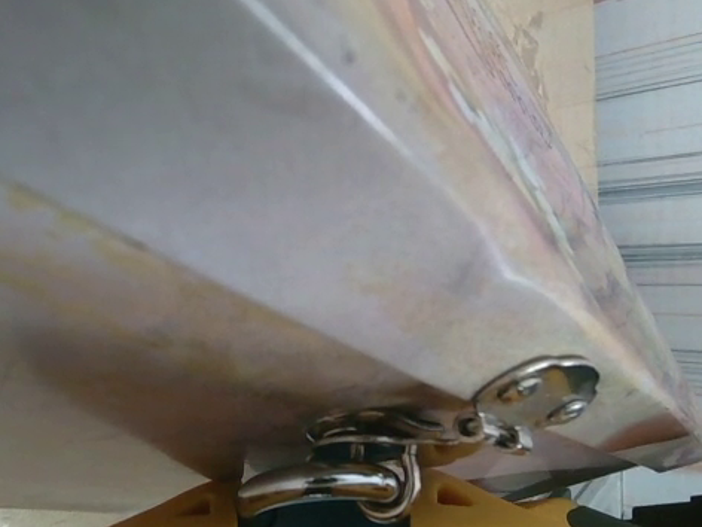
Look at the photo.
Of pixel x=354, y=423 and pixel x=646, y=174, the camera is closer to pixel x=354, y=423.
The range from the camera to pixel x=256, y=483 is 73 millimetres.
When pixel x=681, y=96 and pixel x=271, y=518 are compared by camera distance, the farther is pixel x=681, y=96.
